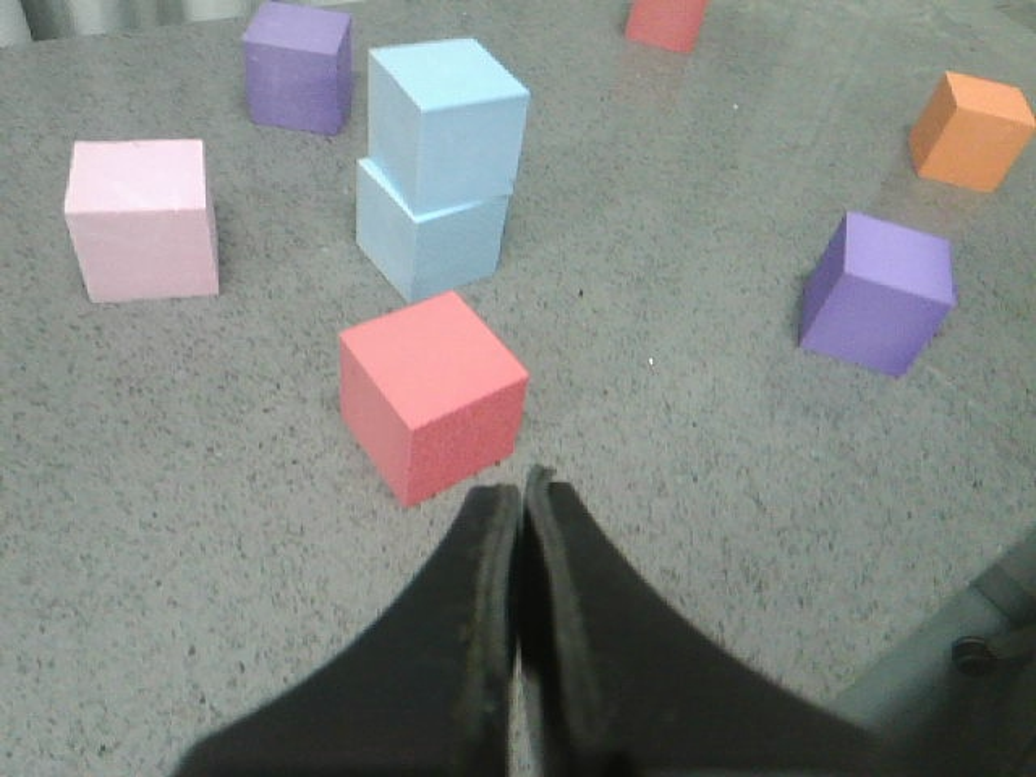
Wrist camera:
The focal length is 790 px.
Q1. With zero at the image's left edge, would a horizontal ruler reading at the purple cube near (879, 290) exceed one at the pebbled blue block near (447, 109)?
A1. Yes.

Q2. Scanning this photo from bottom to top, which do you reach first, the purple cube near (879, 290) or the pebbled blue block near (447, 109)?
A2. The purple cube.

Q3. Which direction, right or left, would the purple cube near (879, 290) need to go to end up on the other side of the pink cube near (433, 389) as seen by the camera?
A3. Left.

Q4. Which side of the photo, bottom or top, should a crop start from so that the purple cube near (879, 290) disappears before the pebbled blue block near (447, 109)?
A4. Bottom.

